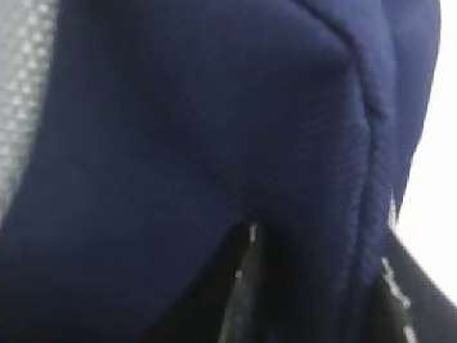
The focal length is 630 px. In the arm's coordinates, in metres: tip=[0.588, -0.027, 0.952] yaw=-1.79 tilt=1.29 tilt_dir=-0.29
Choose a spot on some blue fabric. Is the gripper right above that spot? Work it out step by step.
Blue fabric: at (265, 80)
Going straight down, the gripper lands at: (311, 268)
Gap right in the picture ≈ -0.017 m
Gap up in the picture ≈ 0.008 m
Picture right, in the arm's axes = (cos(yaw), sin(yaw)) = (cos(-1.79), sin(-1.79)) = (-0.217, -0.976)
Picture up, in the arm's axes = (-sin(yaw), cos(yaw)) = (0.976, -0.217)
Move = gap right × picture right + gap up × picture up = -0.017 × (-0.217, -0.976) + 0.008 × (0.976, -0.217) = (0.011, 0.015) m
New position = tip + move = (0.588, -0.027) + (0.011, 0.015) = (0.599, -0.012) m
Distance to move = √(0.011² + 0.015²) = 0.019 m
Lined up (within 0.02 m)? 0.019 < 0.02, so yes
